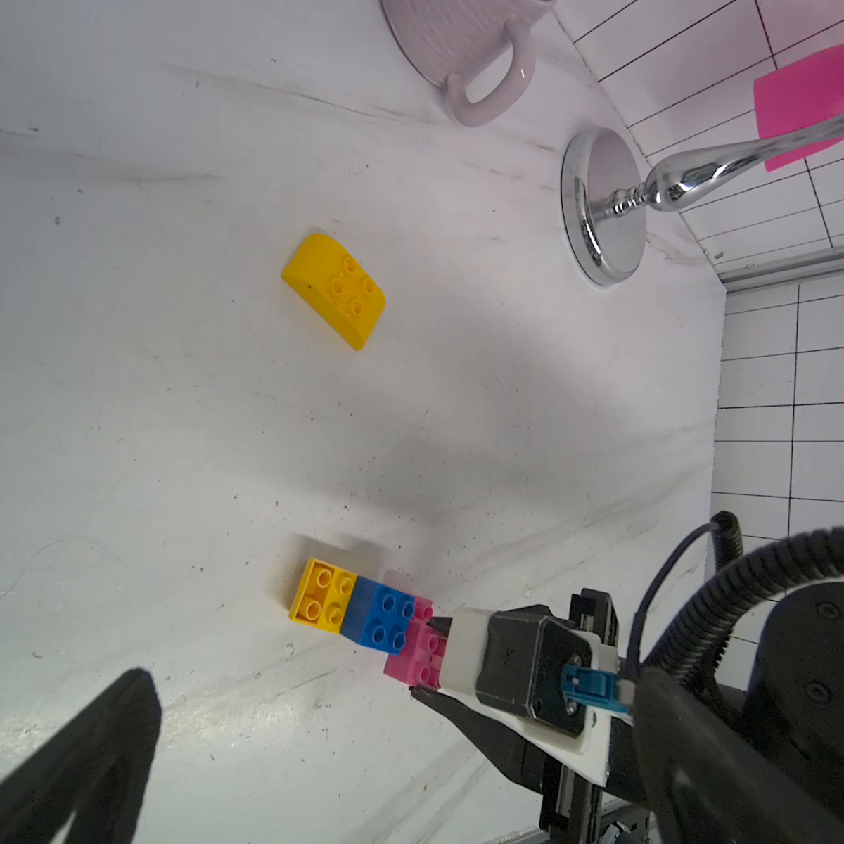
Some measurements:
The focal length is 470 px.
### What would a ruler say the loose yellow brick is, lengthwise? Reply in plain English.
Looks like 0.062 m.

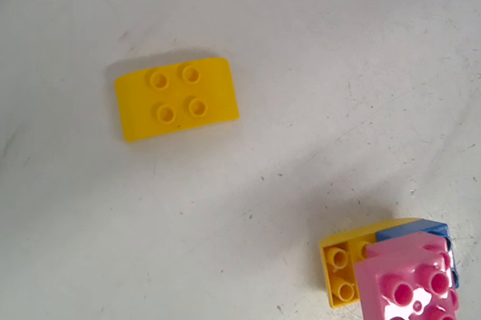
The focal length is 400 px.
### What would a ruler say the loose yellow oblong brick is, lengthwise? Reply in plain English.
Looks like 0.059 m.

